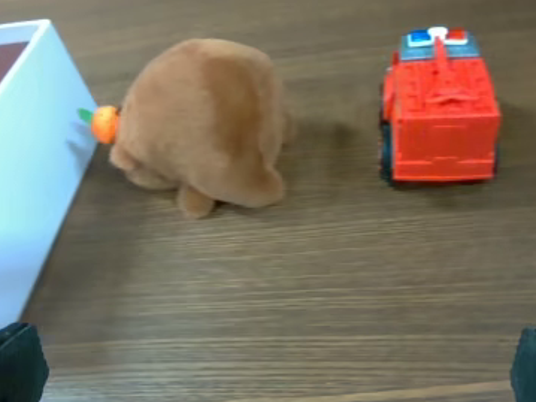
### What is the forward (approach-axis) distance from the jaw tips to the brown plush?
6.8 inches

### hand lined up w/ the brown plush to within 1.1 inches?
nope

